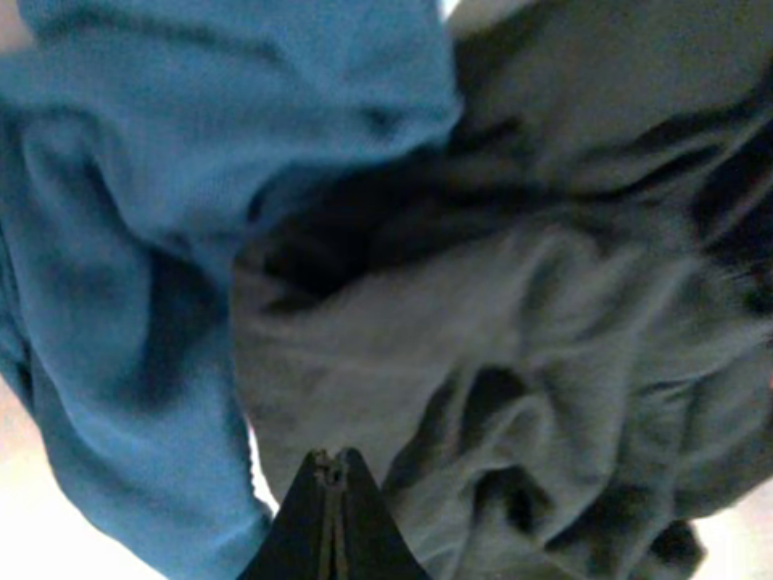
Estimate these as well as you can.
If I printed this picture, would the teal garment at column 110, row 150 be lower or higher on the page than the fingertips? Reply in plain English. The teal garment at column 110, row 150 is higher in the picture.
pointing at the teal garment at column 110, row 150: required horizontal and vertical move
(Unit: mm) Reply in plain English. I'd say 59mm left and 46mm up.
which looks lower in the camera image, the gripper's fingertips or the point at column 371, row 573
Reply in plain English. The point at column 371, row 573 is lower in the camera image.
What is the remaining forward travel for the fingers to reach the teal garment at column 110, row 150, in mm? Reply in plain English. That'd be 66mm.
